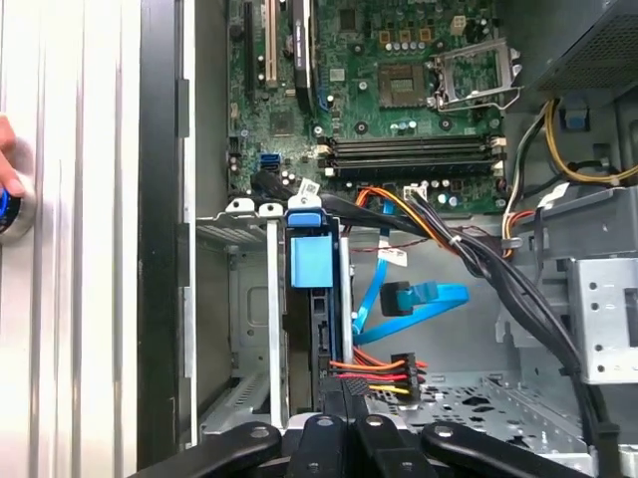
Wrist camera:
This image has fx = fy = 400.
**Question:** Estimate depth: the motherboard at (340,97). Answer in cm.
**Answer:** ~35.8cm

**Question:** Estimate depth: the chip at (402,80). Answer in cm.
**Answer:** ~35.6cm

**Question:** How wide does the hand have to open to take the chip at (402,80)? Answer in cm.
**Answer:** ~4.1cm

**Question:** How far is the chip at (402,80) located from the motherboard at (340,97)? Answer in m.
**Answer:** ~0.058m

